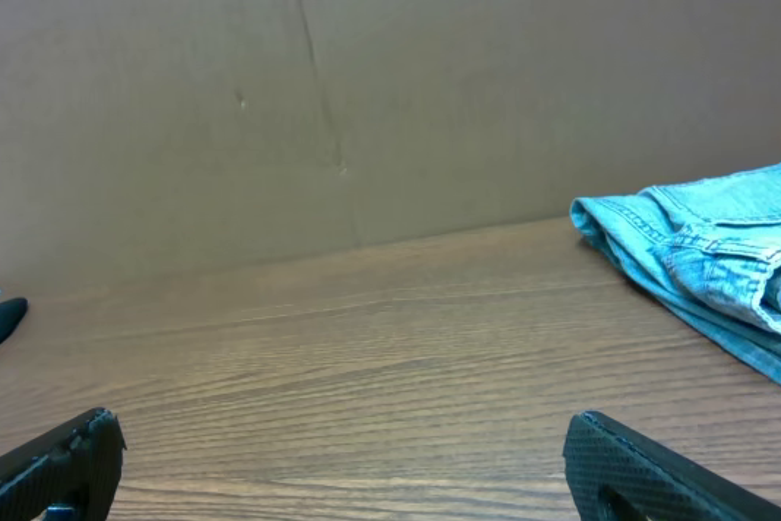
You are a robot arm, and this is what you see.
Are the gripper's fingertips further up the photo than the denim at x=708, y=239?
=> No.
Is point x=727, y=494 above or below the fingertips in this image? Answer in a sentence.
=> Point x=727, y=494 appears below the fingertips in the image.
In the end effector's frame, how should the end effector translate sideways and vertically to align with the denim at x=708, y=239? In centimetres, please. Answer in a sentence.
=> To line the gripper up with the denim at x=708, y=239 in its own frame, it should move 26.0 cm right and 5.4 cm down.
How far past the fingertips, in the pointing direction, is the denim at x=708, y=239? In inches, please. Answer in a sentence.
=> To be level with the denim at x=708, y=239, the gripper must still advance 9.5 in.
